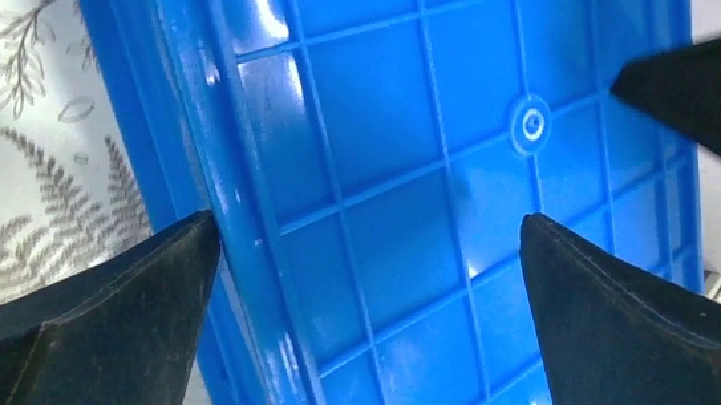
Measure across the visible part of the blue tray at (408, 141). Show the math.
Physical span ≈ 19.7 cm
Edge pixels: (127, 143), (680, 140)
Span in the image = √((680 − 127)² + (143 − 140)²) = 553 px
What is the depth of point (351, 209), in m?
0.143
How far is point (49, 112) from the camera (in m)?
0.168
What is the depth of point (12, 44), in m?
0.160
